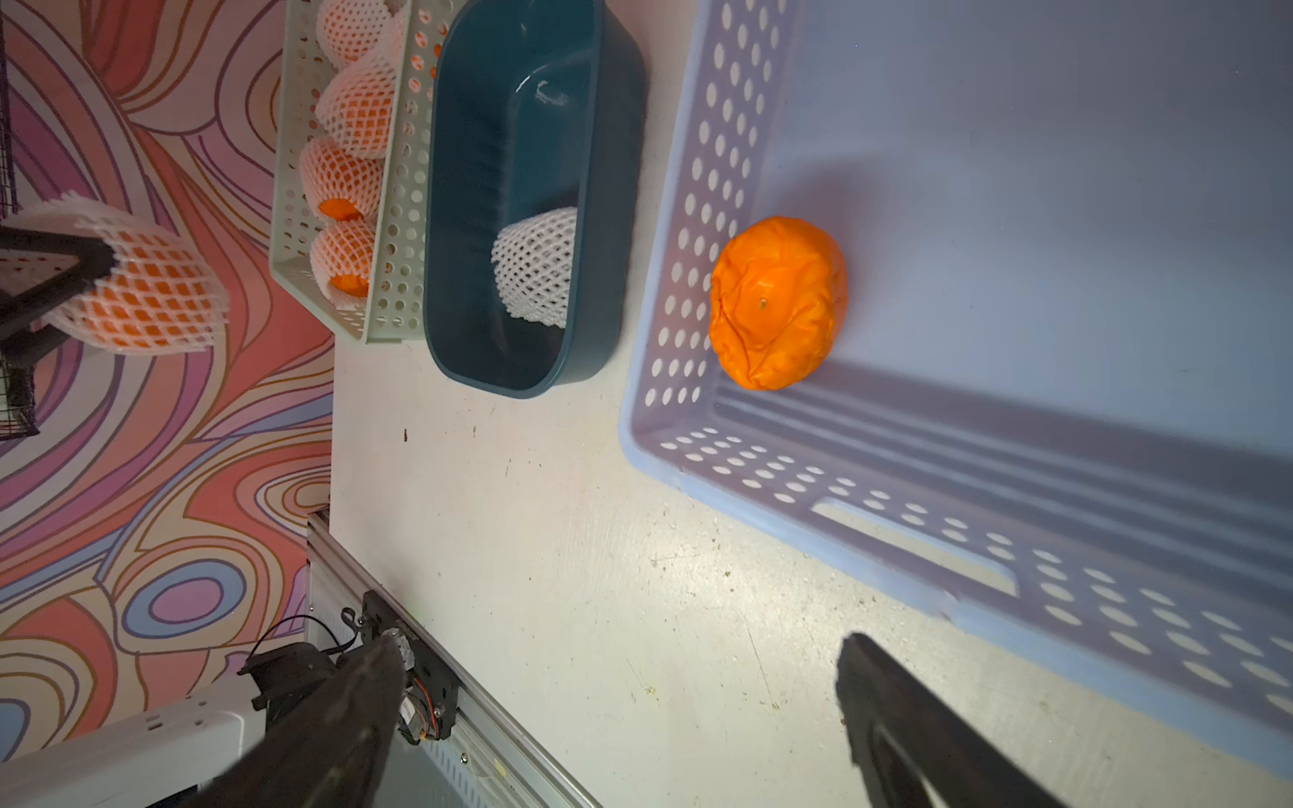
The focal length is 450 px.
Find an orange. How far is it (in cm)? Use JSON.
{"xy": [778, 293], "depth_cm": 20.9}
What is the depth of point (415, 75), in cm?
35.4
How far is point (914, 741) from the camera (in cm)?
6.9
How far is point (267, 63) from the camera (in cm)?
56.7
